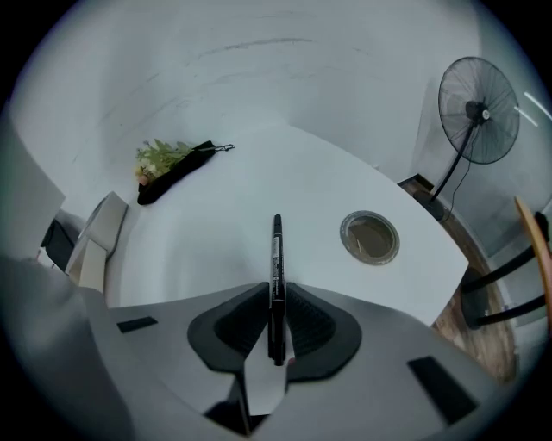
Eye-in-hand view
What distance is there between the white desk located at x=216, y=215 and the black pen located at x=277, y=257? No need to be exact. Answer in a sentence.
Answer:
As the crow flies, the white desk located at x=216, y=215 to the black pen located at x=277, y=257 is 12 cm.
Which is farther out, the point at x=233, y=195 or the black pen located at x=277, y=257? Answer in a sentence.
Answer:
In this photo, of the point at x=233, y=195 and the black pen located at x=277, y=257, the more distant one is the point at x=233, y=195.
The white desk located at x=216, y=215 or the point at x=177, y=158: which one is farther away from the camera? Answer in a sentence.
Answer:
Of the white desk located at x=216, y=215 and the point at x=177, y=158, the more remote from the camera is the point at x=177, y=158.
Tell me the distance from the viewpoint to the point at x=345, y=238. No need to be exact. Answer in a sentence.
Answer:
From where the picture was taken, the point at x=345, y=238 is about 13 cm away.
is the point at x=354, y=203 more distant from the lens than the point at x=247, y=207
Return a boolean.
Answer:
false
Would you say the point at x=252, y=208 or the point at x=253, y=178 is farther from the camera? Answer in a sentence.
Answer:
Checking the point at x=252, y=208 against the point at x=253, y=178, the farther from the camera turns out to be the point at x=253, y=178.
